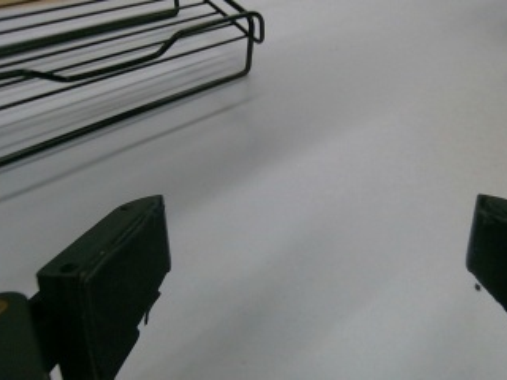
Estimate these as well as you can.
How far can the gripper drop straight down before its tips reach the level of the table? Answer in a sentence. The tips are 2.4 inches up.
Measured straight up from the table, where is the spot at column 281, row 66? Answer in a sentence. Its height is 0.0 inches.
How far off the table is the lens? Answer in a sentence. The camera is at 6.1 inches.
